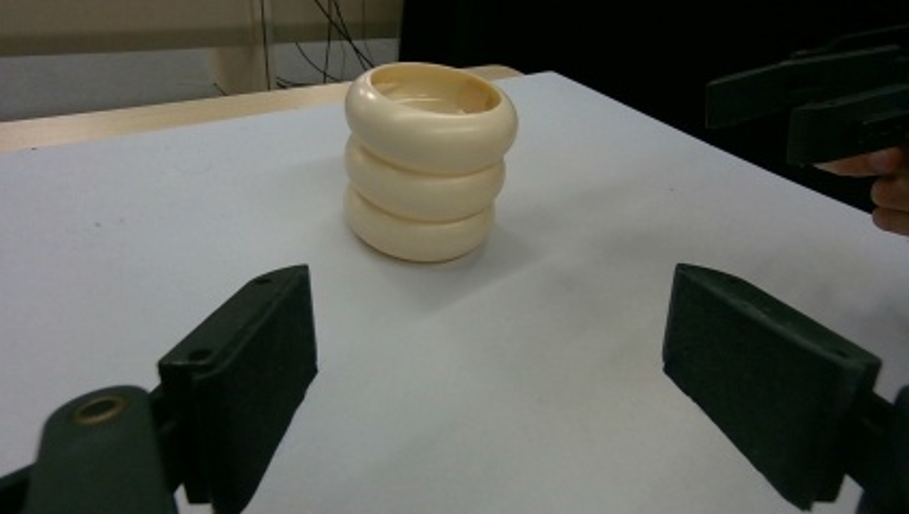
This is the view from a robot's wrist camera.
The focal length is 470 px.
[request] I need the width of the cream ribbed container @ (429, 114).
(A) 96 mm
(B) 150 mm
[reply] A
